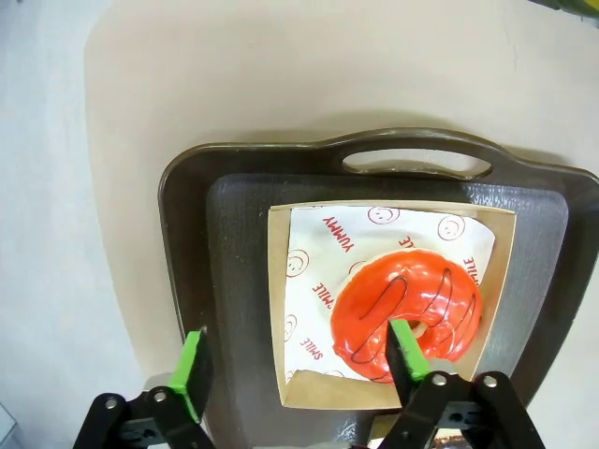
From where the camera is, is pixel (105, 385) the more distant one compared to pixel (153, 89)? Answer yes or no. yes
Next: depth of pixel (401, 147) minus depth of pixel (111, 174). That's about -5.0 cm.
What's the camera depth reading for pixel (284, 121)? Close to 18.5 cm.
